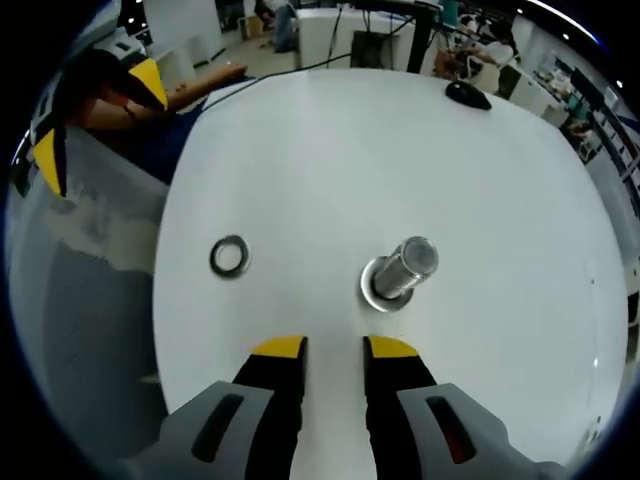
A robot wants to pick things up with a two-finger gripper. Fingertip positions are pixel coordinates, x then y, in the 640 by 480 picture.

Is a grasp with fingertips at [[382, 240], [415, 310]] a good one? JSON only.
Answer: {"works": true}

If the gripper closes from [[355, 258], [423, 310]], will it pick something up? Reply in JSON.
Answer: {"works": true}

